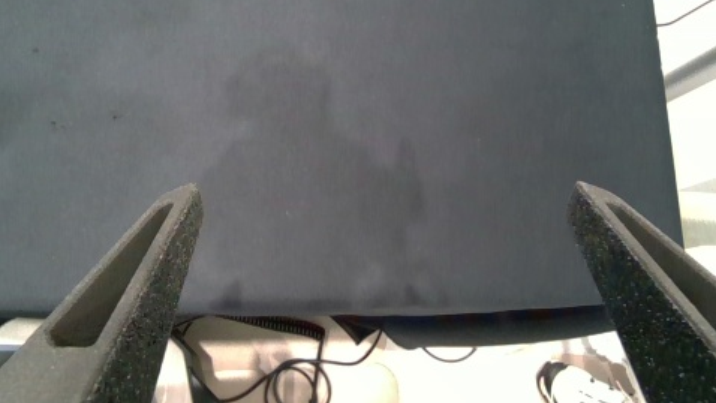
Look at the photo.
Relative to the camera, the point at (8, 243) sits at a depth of 24.8 centimetres.
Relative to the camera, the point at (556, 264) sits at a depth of 31.5 centimetres.
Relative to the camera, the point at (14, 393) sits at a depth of 6.5 centimetres.
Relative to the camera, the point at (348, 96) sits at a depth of 30.7 centimetres.
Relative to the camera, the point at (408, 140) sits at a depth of 31.0 centimetres.
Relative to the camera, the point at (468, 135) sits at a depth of 32.0 centimetres.
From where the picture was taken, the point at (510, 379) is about 111.1 centimetres away.
